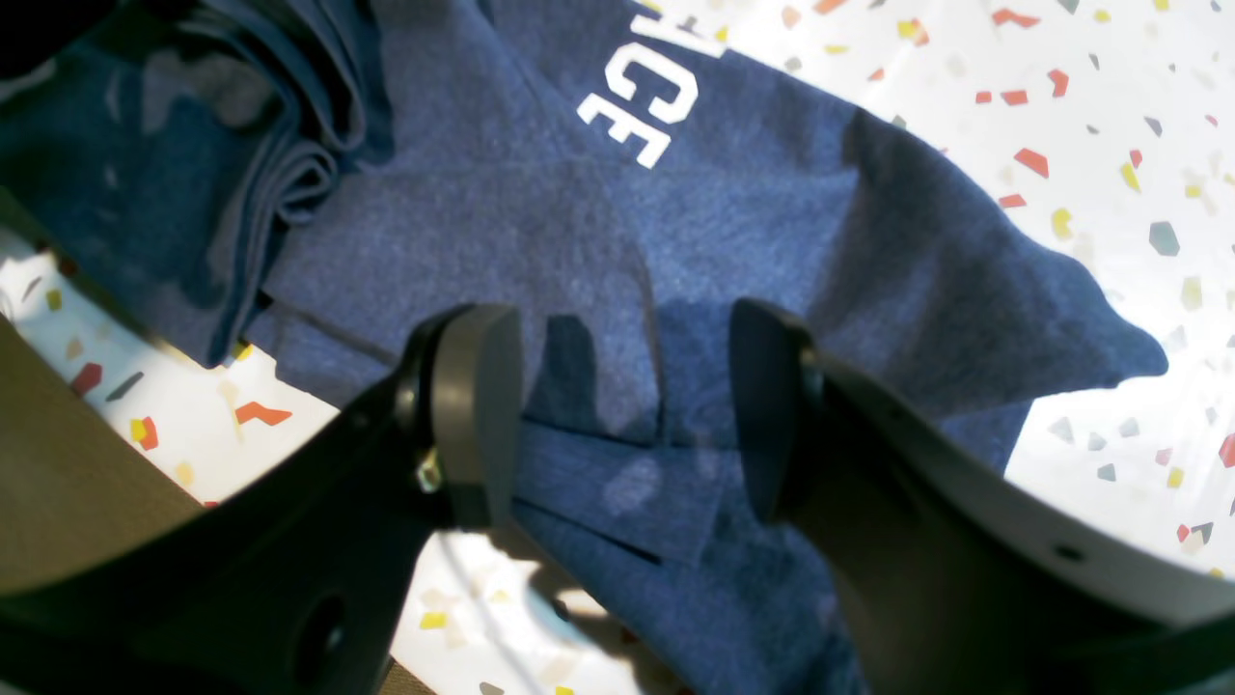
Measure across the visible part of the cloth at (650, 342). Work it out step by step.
Physical size ~ 18.6 cm
Endpoints: (527, 528), (816, 92)
Size in pixels = sqrt((816 - 527)**2 + (528 - 92)**2) = 523 px
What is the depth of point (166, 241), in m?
0.19
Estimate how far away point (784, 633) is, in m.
0.17
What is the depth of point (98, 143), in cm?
18.2
